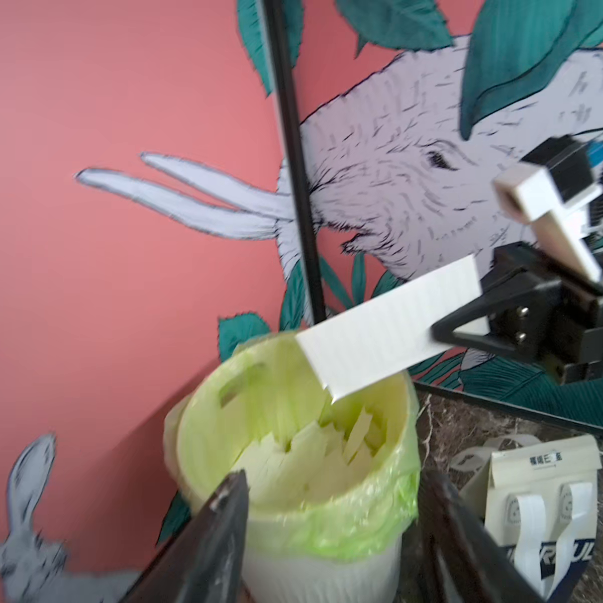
which way to nudge the arm for the held slip located at x=392, y=324, left or right
=> Right
How far back from the lens is the held slip located at x=392, y=324?
=> 10.1in
